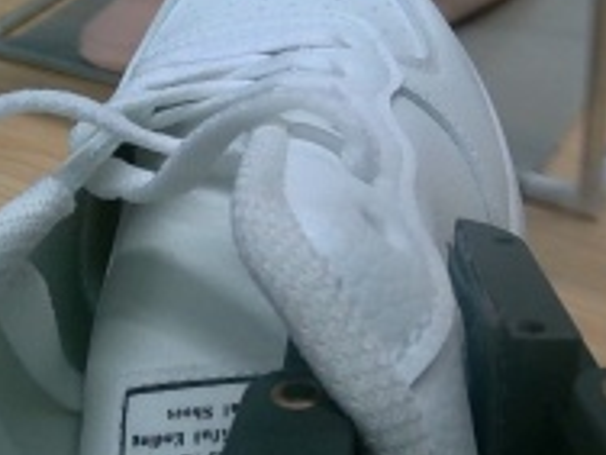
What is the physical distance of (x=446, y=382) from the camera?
8.1 centimetres

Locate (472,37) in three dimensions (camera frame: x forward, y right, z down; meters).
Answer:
(0.415, 0.102, -0.114)

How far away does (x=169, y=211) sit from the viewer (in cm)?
12.1

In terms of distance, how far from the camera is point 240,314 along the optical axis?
104mm

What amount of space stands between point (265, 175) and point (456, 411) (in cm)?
3.6

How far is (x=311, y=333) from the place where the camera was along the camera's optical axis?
7.4 cm

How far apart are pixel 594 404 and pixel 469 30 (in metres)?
0.387

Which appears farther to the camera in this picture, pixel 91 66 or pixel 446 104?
pixel 91 66

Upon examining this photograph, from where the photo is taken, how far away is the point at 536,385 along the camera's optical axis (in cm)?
7.5

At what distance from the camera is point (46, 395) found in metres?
0.114

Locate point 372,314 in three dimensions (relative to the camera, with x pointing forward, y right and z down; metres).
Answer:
(0.081, 0.008, 0.010)

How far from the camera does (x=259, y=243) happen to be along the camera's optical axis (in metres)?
0.079

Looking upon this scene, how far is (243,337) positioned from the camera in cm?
10.2

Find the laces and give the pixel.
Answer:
[166, 127]

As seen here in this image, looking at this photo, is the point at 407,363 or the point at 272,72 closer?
the point at 407,363

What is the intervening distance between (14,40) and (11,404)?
0.509 m

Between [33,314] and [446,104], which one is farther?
[446,104]

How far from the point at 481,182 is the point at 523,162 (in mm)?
195
